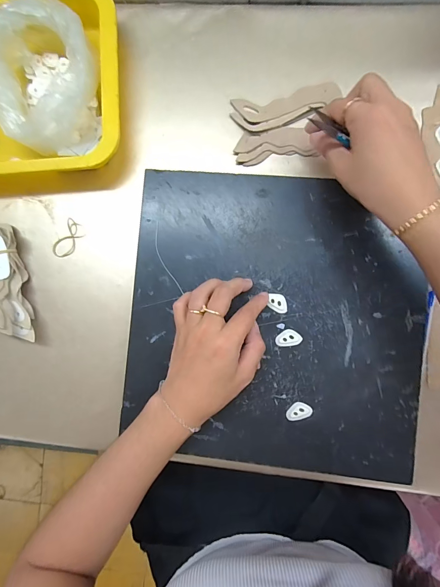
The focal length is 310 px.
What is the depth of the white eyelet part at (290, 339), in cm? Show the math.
Edge pixels: (275, 338), (302, 338)
Real size ≈ 2.9 cm
Apparent size = 302 - 275 = 27 px
Depth = focal length · real size / apparent size = 310 · 2.9 / 27 = 33.3 cm
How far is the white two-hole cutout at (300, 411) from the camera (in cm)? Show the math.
Edge pixels: (286, 412), (313, 412)
Real size ≈ 2.8 cm
Apparent size = 313 - 286 = 27 px
Depth = focal length · real size / apparent size = 310 · 2.8 / 27 = 32.1 cm
